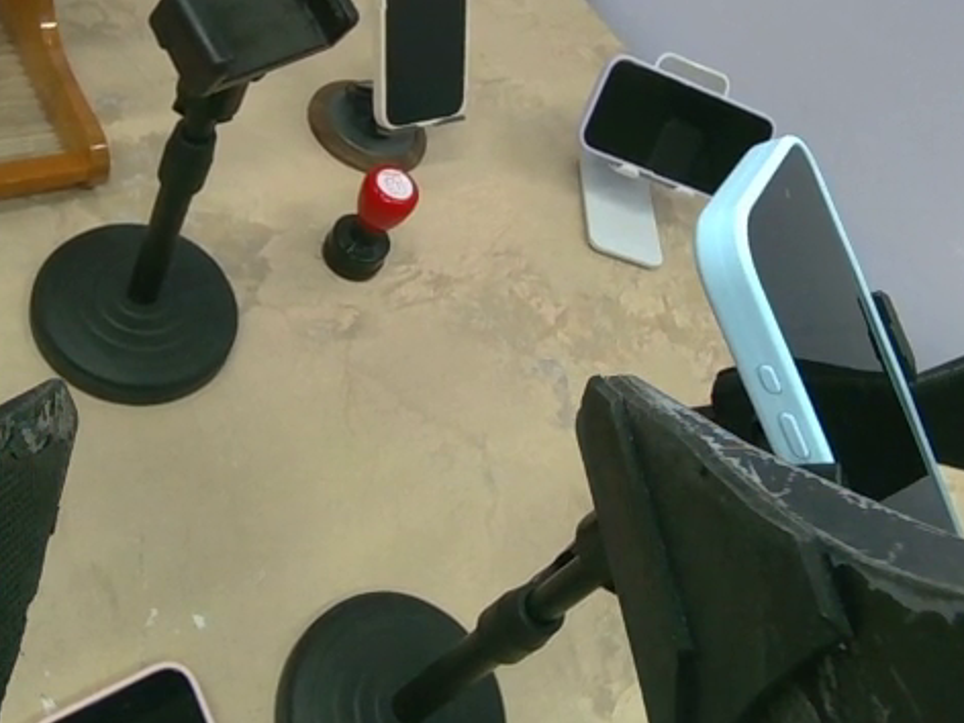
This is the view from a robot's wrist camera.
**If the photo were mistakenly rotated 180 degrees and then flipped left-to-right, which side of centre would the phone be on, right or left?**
right

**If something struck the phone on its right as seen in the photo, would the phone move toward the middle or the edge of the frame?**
the middle

